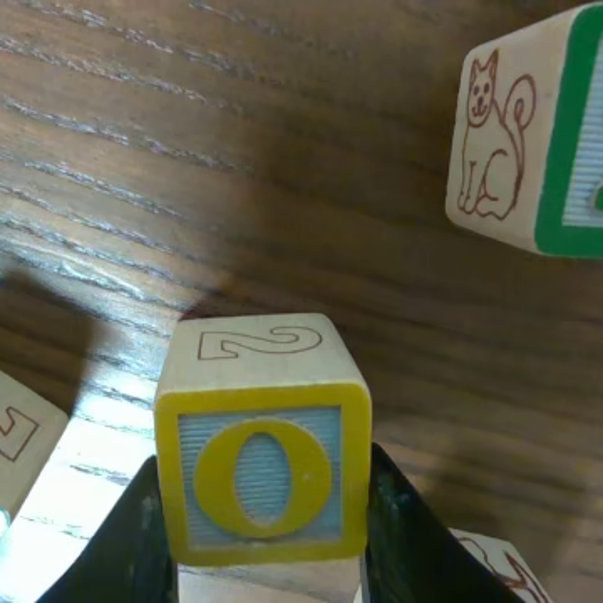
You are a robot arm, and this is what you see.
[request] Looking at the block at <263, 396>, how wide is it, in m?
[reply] ~0.031 m
